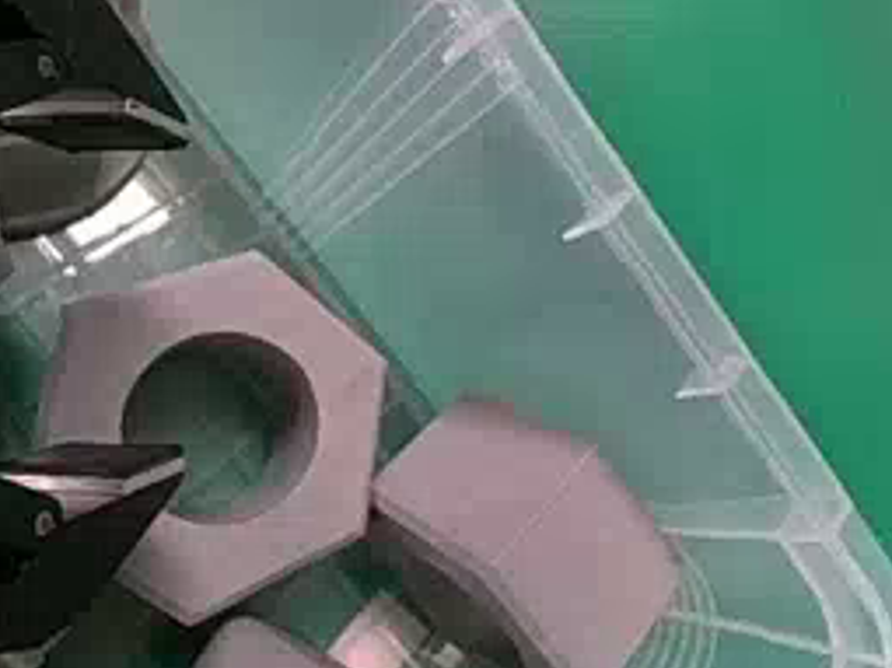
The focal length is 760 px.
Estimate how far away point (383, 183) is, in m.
0.22
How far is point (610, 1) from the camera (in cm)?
39.0
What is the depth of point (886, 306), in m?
0.45
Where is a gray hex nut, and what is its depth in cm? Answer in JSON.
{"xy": [519, 533], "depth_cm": 18.9}
